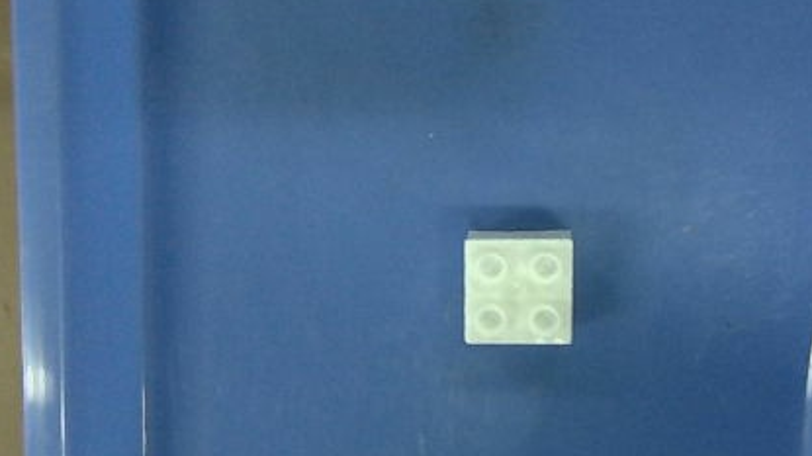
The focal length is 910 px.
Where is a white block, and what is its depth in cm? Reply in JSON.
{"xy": [521, 273], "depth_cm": 29.8}
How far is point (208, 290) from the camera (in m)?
0.32
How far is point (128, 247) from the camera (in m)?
0.32
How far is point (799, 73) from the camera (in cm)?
30.1
